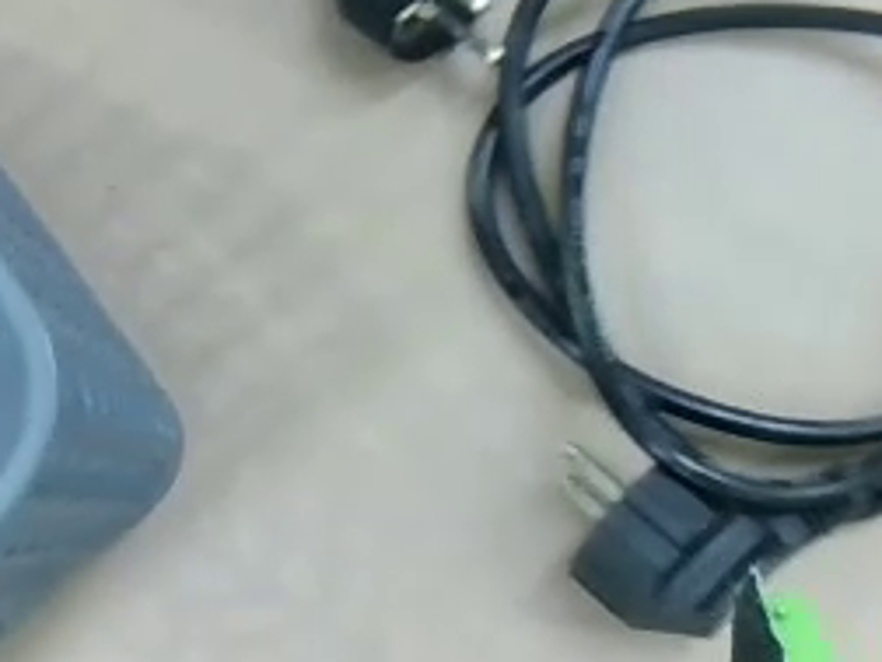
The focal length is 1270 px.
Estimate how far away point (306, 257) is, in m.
0.320
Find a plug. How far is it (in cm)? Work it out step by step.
Pixel: (666, 558)
Opposite edges: (643, 627), (691, 488)
Span in the image = √((691 − 643)² + (627 − 488)²) = 147 px
Actual span ≈ 3.3 cm
Depth = focal length × actual span / span in the image = 1270 × 3.3 / 147 = 28.5 cm
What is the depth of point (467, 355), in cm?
31.4
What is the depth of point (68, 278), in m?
0.290
